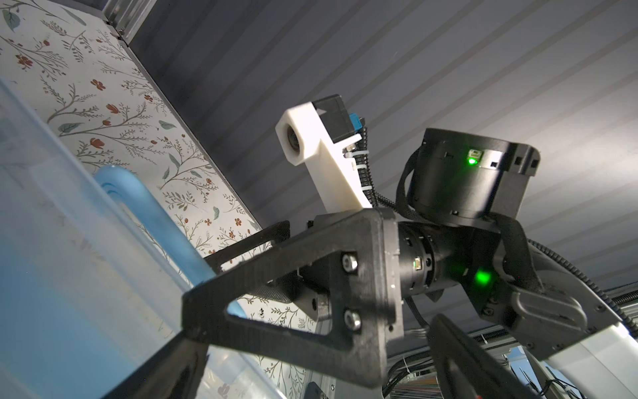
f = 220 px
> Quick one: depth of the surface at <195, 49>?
~46.4 cm
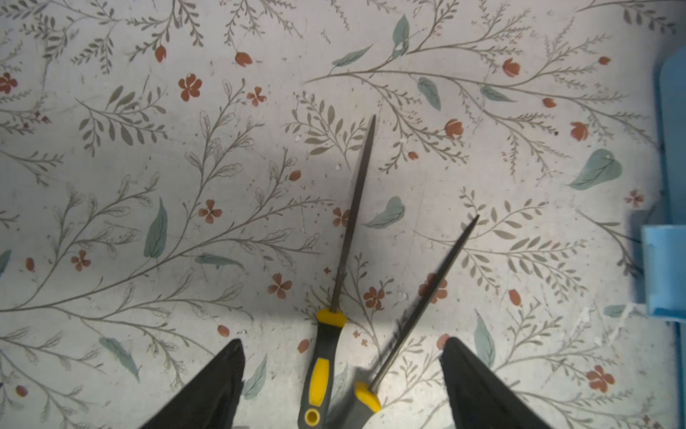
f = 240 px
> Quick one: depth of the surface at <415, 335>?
~14.3 cm
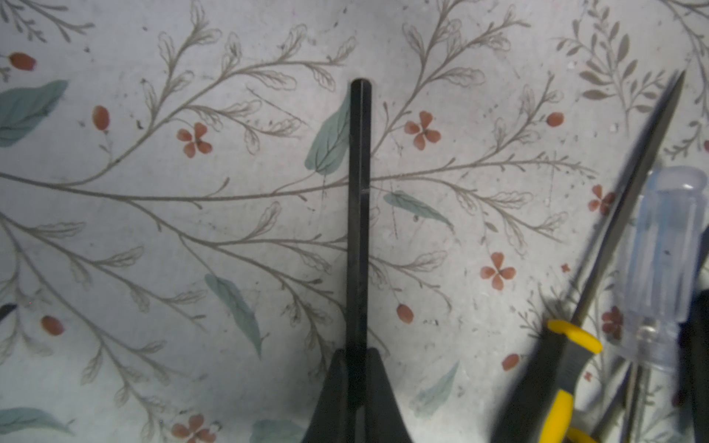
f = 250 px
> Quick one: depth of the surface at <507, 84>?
~10.3 cm
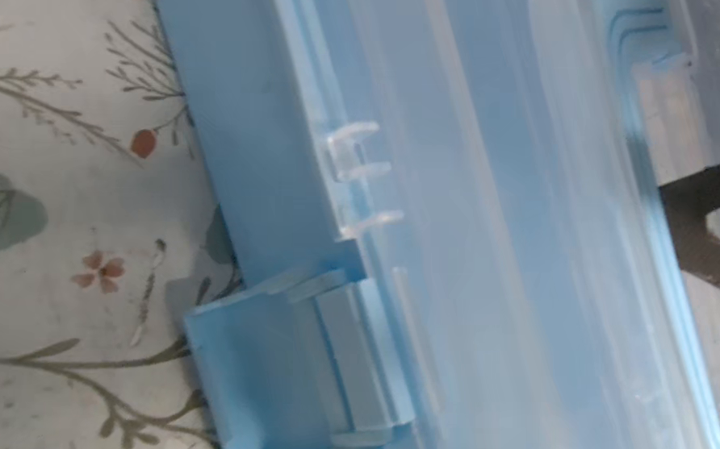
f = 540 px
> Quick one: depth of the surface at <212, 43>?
~17.3 cm
